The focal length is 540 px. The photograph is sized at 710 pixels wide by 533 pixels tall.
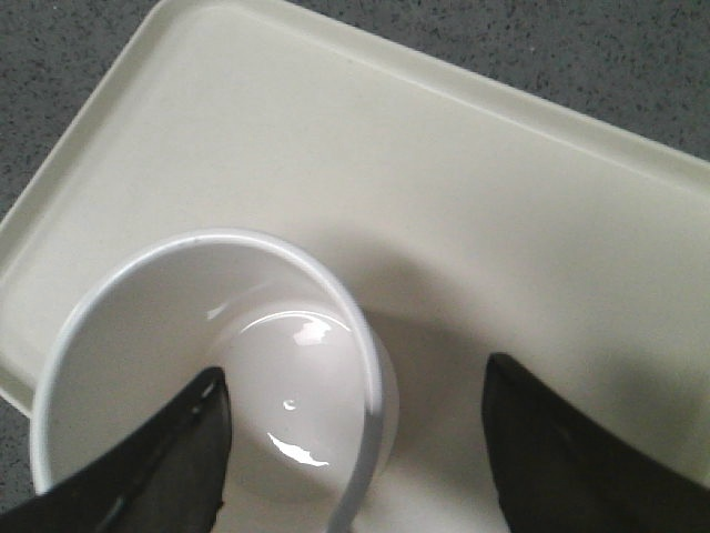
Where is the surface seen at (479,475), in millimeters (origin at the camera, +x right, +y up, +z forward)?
(46, -80, 200)

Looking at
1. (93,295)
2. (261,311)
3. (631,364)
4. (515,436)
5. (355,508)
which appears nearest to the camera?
(515,436)

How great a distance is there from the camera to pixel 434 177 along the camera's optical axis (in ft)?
0.768

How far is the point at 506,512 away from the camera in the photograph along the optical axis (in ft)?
0.339

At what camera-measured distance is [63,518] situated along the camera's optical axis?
65 millimetres

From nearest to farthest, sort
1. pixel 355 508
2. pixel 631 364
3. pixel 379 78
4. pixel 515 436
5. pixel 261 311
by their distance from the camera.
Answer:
pixel 515 436
pixel 355 508
pixel 631 364
pixel 261 311
pixel 379 78

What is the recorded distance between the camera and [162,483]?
0.077 meters

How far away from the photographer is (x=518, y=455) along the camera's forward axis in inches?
3.75

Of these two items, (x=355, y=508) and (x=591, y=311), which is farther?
(x=591, y=311)

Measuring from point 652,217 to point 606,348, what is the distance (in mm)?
54

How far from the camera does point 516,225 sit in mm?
222

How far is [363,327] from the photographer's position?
0.464 feet

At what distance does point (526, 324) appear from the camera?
21.1cm

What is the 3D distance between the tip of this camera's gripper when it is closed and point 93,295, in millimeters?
92

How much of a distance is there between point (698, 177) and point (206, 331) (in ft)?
0.644

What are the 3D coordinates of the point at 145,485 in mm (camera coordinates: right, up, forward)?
(-27, -30, 72)

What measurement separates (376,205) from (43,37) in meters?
0.211

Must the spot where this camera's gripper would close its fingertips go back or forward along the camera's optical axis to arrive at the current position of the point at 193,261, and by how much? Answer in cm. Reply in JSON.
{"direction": "forward", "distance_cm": 5.0}

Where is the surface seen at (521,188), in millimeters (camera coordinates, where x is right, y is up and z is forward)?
(70, 27, 225)

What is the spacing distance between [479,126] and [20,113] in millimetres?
234

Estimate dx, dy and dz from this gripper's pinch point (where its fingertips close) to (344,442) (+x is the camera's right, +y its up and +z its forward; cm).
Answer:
(-0.6, -4.1, 9.5)

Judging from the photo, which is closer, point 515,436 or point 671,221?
point 515,436

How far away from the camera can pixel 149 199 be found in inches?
10.14

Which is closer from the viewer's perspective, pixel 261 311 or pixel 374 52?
pixel 261 311

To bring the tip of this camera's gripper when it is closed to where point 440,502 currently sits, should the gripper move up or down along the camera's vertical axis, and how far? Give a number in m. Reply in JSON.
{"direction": "down", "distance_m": 0.058}

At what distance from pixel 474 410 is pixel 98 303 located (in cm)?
13.6

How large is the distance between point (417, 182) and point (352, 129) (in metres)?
0.040
